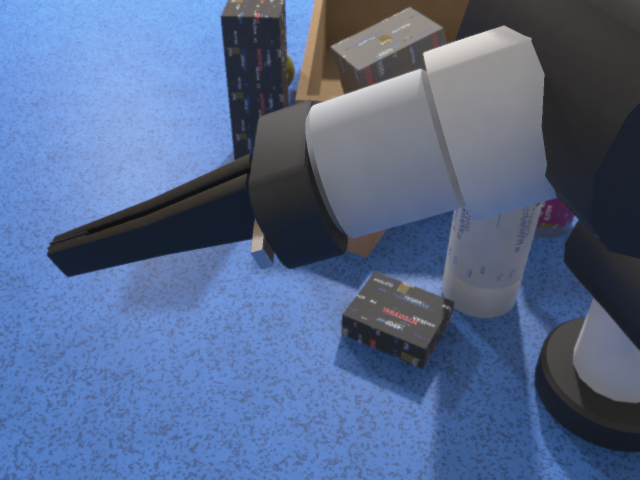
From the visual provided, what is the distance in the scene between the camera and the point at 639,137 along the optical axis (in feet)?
0.700

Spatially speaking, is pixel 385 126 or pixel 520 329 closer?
pixel 385 126

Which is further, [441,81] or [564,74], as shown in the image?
[441,81]

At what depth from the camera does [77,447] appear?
1.833 feet

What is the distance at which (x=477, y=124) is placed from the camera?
24.7cm

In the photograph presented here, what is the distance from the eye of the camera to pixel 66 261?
1.075 ft

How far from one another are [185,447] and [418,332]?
227 mm

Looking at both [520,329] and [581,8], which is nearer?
[581,8]

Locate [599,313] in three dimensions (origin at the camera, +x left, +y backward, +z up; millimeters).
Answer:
(-219, -529, -58)

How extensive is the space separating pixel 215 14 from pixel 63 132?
0.442 m

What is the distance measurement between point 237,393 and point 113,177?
38.0cm

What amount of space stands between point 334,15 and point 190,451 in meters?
0.769

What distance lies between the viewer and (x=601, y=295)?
0.505 meters

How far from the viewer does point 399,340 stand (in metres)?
0.613

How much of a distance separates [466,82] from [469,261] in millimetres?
400

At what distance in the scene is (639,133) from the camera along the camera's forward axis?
21.2 cm

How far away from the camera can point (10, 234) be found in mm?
766

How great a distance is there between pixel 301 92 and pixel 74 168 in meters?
0.318

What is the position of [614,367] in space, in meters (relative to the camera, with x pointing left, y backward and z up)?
(-0.233, -0.534, -0.101)

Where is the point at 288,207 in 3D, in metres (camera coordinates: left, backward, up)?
(0.012, -0.266, 0.013)

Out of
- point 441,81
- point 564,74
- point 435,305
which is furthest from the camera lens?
point 435,305

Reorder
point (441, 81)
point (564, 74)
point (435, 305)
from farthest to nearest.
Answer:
1. point (435, 305)
2. point (441, 81)
3. point (564, 74)

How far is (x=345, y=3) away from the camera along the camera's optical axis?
1077 millimetres
